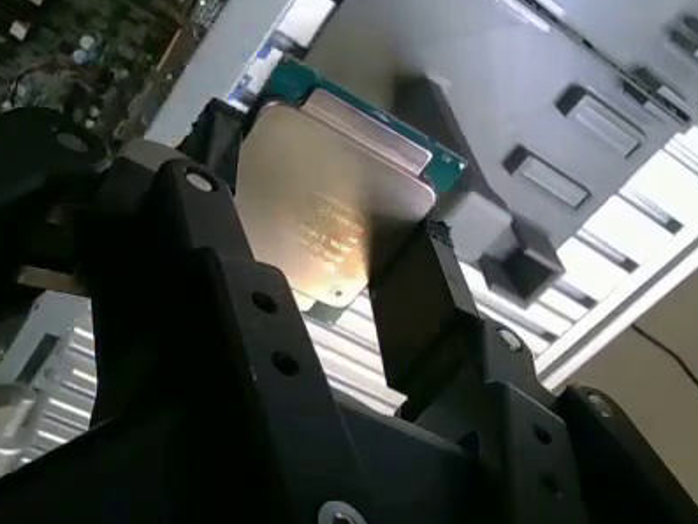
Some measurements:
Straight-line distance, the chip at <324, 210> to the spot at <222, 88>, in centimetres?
9.4
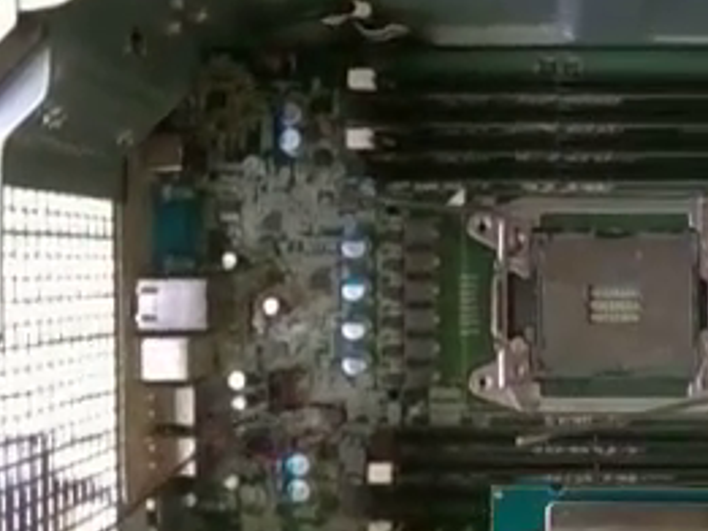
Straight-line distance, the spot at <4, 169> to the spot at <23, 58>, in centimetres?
2.7
